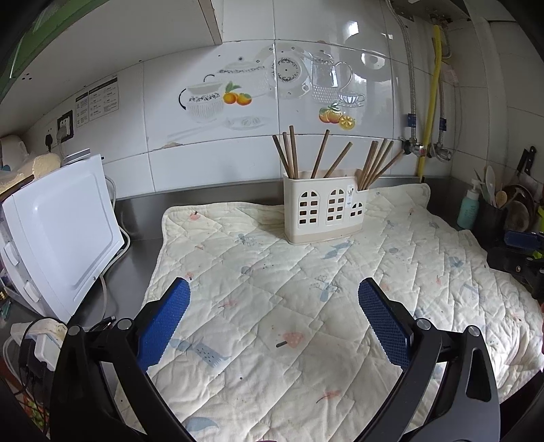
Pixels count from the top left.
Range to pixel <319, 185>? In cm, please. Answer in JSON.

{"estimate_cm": 39.8}

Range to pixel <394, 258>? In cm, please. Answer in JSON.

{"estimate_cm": 37.4}

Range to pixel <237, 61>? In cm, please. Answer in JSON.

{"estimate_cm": 37.8}

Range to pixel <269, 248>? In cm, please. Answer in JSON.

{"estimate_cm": 43.7}

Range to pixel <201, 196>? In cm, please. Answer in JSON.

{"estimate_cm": 48.7}

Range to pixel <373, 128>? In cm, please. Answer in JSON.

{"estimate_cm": 48.6}

